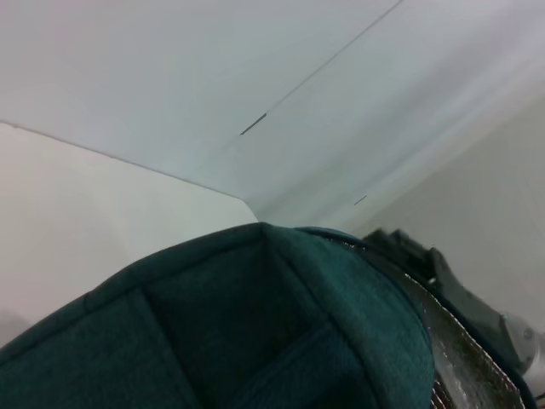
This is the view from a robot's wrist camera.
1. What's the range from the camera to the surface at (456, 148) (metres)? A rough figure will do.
About 1.47 m.
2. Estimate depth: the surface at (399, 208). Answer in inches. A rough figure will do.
Somewhere near 64 in.
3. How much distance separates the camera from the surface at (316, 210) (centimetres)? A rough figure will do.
About 119 cm from the camera.
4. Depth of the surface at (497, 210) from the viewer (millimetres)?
It's about 1569 mm away.
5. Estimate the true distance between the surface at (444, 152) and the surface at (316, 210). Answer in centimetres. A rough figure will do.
They're about 46 cm apart.
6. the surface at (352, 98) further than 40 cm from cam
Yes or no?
Yes.
